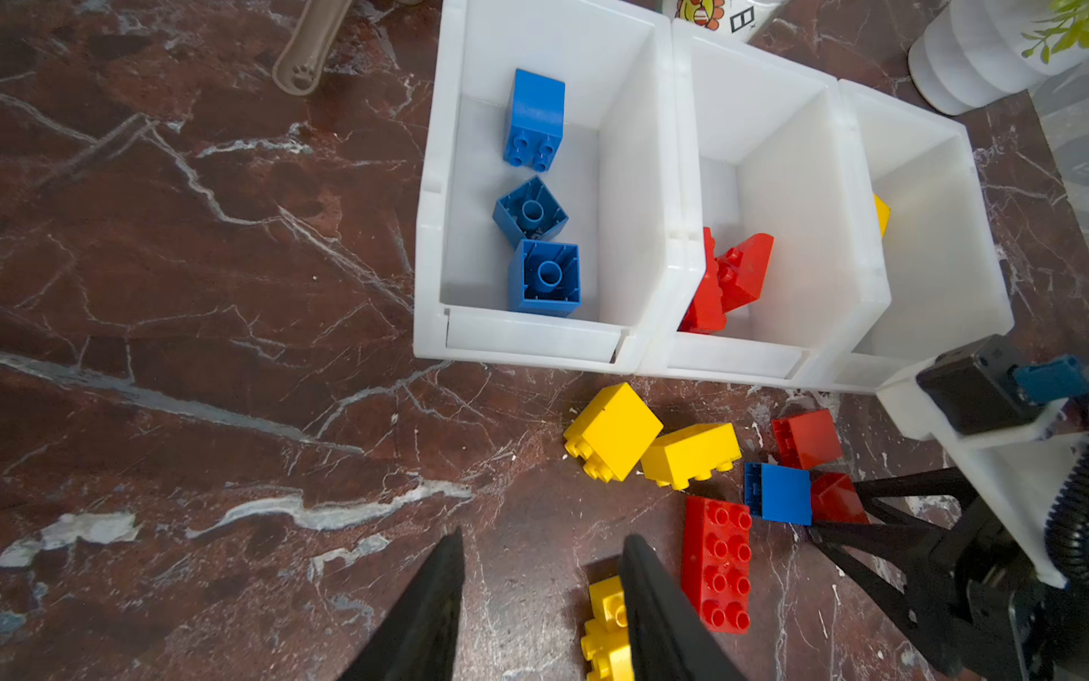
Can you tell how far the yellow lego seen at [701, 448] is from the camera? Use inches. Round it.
Looks like 9 inches.

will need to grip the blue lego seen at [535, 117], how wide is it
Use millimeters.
Something like 33 millimeters.

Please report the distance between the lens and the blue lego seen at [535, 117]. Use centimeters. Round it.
It's 23 centimeters away.

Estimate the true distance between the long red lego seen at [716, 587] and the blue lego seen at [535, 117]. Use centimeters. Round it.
Straight line: 27 centimeters.

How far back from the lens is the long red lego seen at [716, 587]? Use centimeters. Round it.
That's 22 centimeters.

